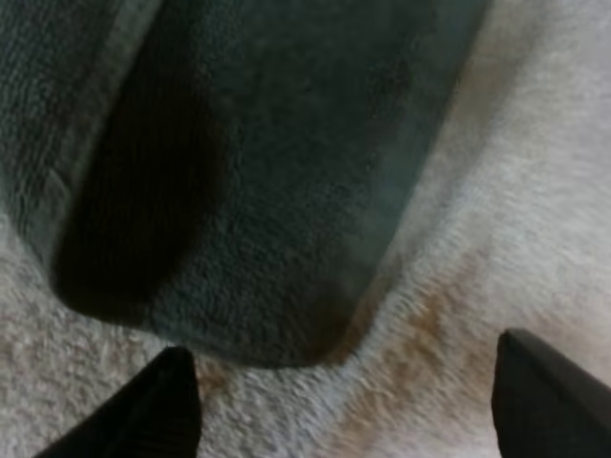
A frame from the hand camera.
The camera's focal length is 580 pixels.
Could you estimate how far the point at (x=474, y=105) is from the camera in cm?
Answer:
17.3
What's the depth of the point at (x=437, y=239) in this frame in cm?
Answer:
18.0
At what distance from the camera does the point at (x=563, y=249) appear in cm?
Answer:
18.1
